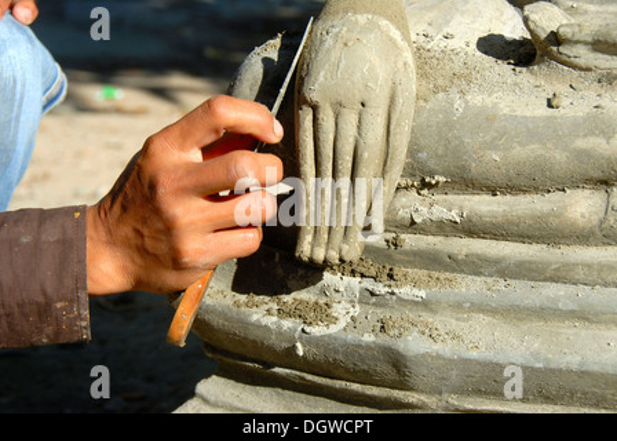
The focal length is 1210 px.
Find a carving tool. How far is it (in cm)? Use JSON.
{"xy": [203, 283], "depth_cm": 76.4}
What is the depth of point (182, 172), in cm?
70.8
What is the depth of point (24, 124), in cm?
101.1
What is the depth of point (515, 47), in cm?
87.1
